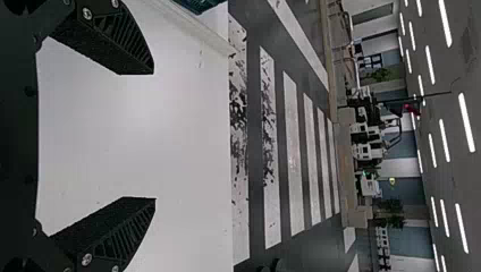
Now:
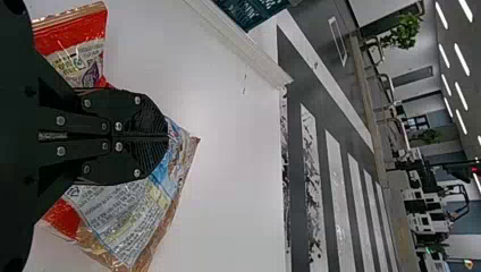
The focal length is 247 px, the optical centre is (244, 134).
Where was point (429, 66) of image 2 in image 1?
[390, 3]
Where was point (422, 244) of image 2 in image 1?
[361, 168]
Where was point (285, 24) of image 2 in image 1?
out of view
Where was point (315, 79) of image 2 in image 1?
[276, 19]
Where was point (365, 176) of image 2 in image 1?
[318, 113]
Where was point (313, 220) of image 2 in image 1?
[268, 153]
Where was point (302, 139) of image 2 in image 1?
[260, 82]
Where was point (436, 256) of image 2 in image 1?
[369, 177]
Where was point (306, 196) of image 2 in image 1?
[263, 133]
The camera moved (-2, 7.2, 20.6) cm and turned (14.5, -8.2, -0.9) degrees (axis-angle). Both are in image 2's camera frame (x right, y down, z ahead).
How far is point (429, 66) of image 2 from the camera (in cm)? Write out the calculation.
In image 1: (390, 3)
Lens distortion: small
With the camera's turn undone = (390, 3) rotated by (-14.5, 8.2, 0.9) degrees = (426, 69)
Shift in x = 426 − 429 = -3 px, too small to triangulate
Estimated depth ≈ 1010.5 cm
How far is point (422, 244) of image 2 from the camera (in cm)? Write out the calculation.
In image 1: (361, 168)
Lens distortion: small
With the camera's turn undone = (361, 168) rotated by (-14.5, 8.2, 0.9) degrees = (418, 244)
Shift in x = 418 − 422 = -4 px, too small to triangulate
Estimated depth ≈ 725.0 cm
